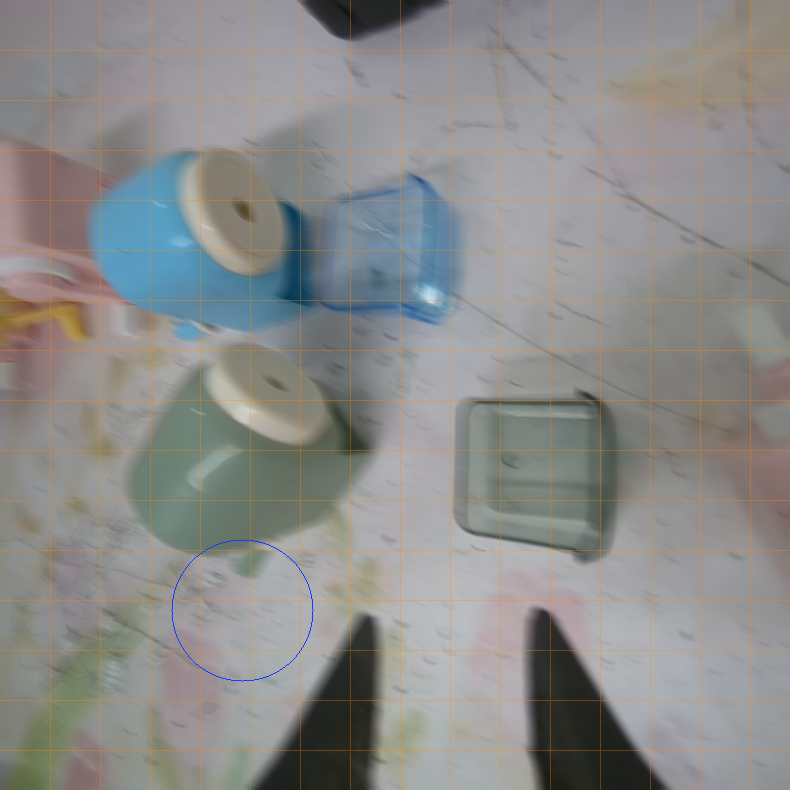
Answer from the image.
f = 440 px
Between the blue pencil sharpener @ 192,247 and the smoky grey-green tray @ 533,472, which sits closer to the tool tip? smoky grey-green tray
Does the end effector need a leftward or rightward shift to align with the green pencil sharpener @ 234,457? left
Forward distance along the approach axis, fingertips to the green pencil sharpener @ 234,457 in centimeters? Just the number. 6.8
